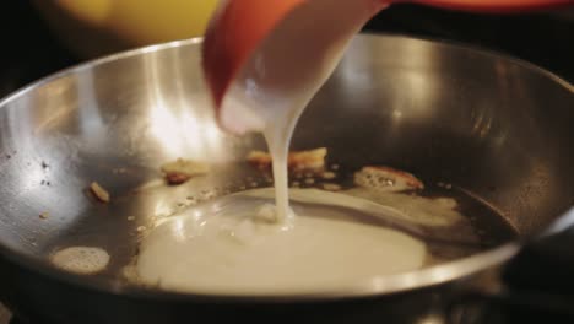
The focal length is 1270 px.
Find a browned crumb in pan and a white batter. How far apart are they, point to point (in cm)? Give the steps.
Browned crumb in pan: at (292, 158), depth ≈ 57.4 cm
White batter: at (271, 250), depth ≈ 49.4 cm
Gap in the image plane ≈ 3.7 cm
Depth gap = 57.4 - 49.4 = 8.0 cm
Straight-line distance = √(gap in the image plane² + depth gap²) = √(3.7² + 8.0²) = 8.8 cm
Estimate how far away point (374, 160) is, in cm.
57.3
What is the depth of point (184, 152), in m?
0.584
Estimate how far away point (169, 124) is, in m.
0.592
